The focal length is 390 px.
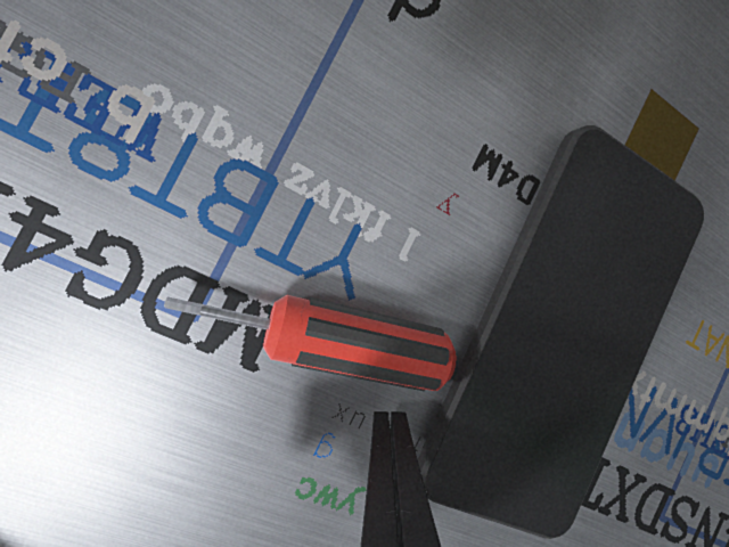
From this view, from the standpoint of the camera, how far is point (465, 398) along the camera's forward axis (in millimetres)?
144

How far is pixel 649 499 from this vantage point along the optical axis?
7.12 inches

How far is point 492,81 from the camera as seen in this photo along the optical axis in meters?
0.146

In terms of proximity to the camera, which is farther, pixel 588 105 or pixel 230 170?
pixel 588 105

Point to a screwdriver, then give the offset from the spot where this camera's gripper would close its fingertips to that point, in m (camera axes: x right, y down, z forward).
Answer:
[346, 341], offset (-0.014, -0.031, -0.020)

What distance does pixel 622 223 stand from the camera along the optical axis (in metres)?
0.155

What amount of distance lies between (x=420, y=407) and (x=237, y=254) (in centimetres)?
8.8

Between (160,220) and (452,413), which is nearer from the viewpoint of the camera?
(160,220)

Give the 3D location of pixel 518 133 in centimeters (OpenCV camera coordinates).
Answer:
(5.9, -5.4, 15.0)

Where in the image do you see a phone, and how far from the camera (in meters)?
(562, 337), 0.152 meters

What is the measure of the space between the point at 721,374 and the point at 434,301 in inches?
6.08

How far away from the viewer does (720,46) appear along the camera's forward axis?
171 mm

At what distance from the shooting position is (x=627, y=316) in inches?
6.26

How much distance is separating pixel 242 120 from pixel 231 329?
68 mm

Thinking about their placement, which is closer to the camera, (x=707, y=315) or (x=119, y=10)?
(x=119, y=10)

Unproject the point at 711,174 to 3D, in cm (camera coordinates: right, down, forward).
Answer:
(15.6, -4.4, 17.5)

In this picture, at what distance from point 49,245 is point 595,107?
0.656 feet

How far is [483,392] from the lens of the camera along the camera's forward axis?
14.5 centimetres

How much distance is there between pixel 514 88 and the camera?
0.485 ft
